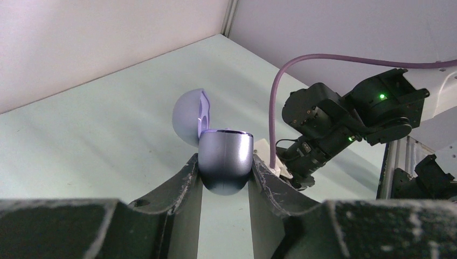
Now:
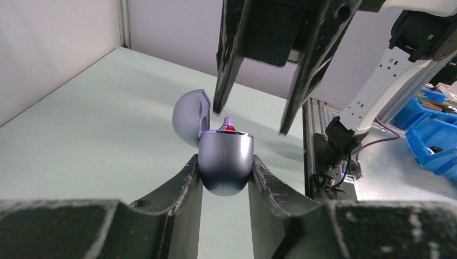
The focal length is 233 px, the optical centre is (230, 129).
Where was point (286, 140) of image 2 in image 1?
[360, 163]
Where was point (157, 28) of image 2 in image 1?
[258, 23]
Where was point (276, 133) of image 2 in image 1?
[350, 152]
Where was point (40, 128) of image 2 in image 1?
[141, 80]
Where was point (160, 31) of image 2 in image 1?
[259, 27]
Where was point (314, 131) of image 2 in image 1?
[396, 166]
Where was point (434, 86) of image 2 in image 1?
out of view
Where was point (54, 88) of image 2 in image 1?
[159, 53]
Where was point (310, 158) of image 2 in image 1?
[385, 191]
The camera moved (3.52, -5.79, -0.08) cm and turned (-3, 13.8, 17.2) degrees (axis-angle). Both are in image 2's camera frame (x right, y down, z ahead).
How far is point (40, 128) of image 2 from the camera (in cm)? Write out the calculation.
Same point in image 1: (141, 80)
Lens distortion: small
With the camera's turn undone = (141, 80) rotated by (3, -13.8, -17.2) degrees = (53, 102)
Shift in y = 102 - 128 = -26 px
Pixels from centre = 102 - 129 = -27 px
Depth = (focal length · move down - pixels from centre · move ahead) / shift = (233 · (-5.79) - (-27) · (-0.08)) / (-26) = (-1349.07 - 2.16) / (-26) = -1351.23 / (-26) = 52.0 cm
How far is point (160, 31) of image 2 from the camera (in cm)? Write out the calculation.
Same point in image 1: (259, 27)
Lens distortion: small
With the camera's turn undone = (259, 27) rotated by (3, -13.8, -17.2) degrees = (169, 15)
Shift in y = 15 - 31 = -16 px
Pixels from centre = 15 - 129 = -114 px
Depth = (focal length · move down - pixels from centre · move ahead) / shift = (233 · (-5.79) - (-114) · (-0.08)) / (-16) = (-1349.07 - 9.12) / (-16) = -1358.19 / (-16) = 84.9 cm
